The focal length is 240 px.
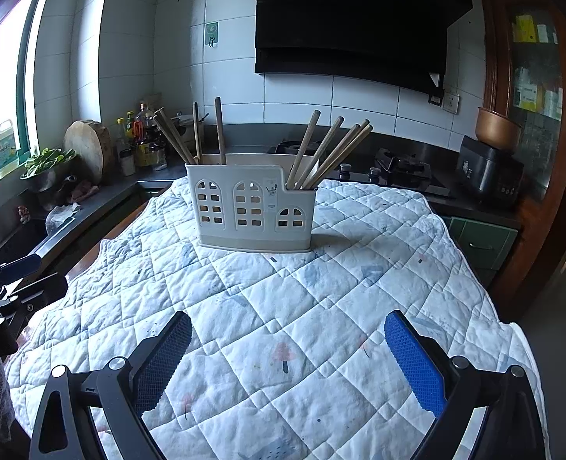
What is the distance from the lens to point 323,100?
1023mm

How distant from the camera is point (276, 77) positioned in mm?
992

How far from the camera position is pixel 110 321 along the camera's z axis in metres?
0.24

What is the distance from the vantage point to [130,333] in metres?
0.23

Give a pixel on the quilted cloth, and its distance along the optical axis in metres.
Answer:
[326,312], 0.280 metres

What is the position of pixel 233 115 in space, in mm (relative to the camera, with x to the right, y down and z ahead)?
(-256, -592, 1122)

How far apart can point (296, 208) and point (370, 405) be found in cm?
27.2

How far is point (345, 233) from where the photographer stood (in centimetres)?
43.7

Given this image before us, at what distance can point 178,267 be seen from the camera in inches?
13.61

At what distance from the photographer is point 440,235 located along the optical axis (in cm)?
43.7

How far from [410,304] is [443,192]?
2.177 ft

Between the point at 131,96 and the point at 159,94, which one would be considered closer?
the point at 131,96

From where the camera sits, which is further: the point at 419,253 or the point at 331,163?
the point at 419,253

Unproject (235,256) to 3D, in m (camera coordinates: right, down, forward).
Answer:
(-0.075, 0.041, 0.371)

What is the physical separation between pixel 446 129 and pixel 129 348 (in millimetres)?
1436

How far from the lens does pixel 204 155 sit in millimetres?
365

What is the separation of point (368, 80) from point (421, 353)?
3.938 ft

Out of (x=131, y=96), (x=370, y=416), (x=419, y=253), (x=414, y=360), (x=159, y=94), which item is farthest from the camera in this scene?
(x=159, y=94)
